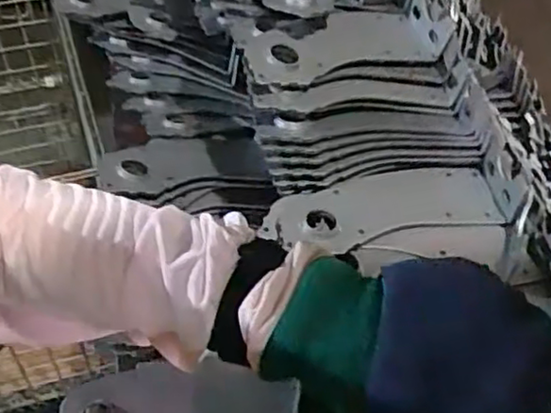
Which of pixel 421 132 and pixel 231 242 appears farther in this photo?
pixel 421 132

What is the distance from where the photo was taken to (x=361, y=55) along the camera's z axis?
0.511m

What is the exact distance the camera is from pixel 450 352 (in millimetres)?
294

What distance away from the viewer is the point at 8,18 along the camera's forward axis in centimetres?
124.3

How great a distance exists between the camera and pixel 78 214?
351 mm

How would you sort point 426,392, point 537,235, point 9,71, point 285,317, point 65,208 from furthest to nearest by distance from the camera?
point 9,71 → point 537,235 → point 65,208 → point 285,317 → point 426,392

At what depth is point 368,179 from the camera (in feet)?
1.617

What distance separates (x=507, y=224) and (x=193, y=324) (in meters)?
0.263

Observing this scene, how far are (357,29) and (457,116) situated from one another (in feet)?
0.351

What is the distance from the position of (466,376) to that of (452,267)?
70 millimetres

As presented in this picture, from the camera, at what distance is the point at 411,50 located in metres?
0.536

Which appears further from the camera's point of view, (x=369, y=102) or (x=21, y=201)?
(x=369, y=102)

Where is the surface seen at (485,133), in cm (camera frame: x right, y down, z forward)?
(16.2, -5.6, 50.6)

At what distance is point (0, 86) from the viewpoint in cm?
133.0

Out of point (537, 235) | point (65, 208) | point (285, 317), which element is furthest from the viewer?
point (537, 235)

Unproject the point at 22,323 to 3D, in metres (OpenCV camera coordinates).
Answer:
(-0.153, 0.071, 0.398)

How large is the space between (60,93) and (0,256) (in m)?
1.096

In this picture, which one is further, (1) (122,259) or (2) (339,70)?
(2) (339,70)

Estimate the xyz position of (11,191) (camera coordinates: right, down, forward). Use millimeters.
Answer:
(-139, -8, 349)

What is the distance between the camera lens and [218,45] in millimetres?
708

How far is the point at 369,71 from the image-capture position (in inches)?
20.20

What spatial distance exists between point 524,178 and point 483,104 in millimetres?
71

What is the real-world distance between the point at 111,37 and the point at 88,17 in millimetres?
30
